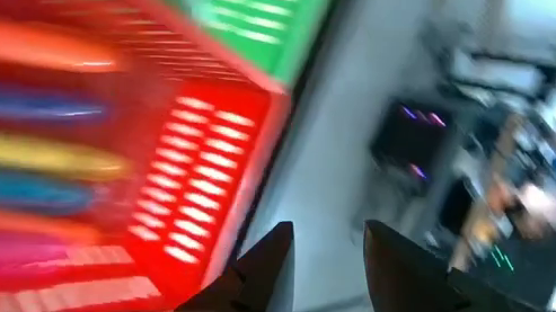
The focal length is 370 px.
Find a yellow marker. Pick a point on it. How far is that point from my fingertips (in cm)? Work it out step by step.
Where the fingertips would meet: pixel (334, 236), depth ≈ 10.9 cm
Yellow marker: pixel (77, 161), depth ≈ 14.6 cm
Ahead = object depth - fingertip depth = 14.6 - 10.9 = 3.7 cm
Right of the fingertips ≈ -9.9 cm
Down from the fingertips ≈ -2.4 cm
Distance = sqrt(ahead^2 + right^2 + down^2) = sqrt(3.7^2 + (-9.9)^2 + (-2.4)^2) = 10.8 cm
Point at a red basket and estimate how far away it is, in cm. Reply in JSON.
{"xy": [196, 121], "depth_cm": 17.9}
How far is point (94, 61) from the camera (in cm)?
13.6
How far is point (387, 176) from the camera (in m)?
2.75
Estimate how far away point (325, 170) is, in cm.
215.5
